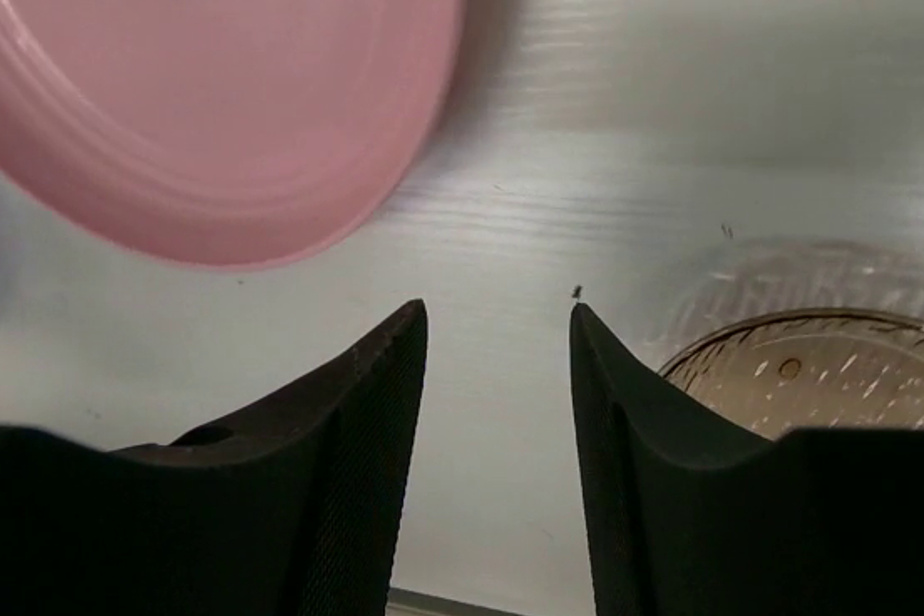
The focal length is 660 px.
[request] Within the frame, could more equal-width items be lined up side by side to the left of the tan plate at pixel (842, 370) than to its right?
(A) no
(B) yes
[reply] B
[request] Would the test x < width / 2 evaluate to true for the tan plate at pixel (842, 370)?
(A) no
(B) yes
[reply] A
